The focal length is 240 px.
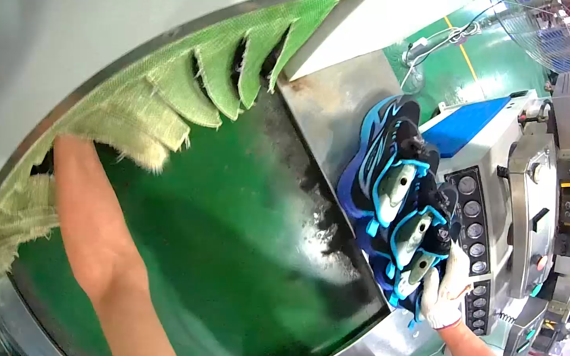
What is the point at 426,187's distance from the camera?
34.8 cm

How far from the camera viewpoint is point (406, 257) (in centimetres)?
32.5

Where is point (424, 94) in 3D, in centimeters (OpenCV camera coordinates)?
(87.2, -53.1, 128.5)

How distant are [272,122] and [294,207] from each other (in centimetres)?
14.7

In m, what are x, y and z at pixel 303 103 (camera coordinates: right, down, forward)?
(0.029, -0.122, 0.384)

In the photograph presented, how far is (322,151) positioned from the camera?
1.298ft

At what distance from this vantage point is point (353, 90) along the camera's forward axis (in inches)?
15.88

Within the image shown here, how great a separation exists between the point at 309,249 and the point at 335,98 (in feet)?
0.889

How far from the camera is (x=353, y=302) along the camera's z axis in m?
0.457

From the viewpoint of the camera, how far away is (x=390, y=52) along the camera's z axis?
3.933 feet

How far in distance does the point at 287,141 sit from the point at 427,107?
4.361ft

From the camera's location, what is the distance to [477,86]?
148.6 cm

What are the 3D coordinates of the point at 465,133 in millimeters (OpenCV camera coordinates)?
(617, -151, 659)

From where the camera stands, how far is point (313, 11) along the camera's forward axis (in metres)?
0.169

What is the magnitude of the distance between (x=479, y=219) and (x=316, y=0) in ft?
2.364

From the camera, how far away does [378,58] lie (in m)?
0.419
